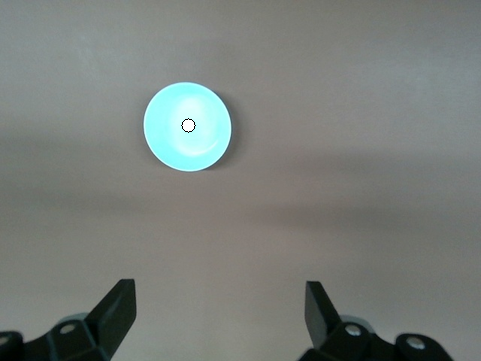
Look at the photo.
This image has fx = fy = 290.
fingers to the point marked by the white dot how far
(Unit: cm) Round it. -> ~31 centimeters
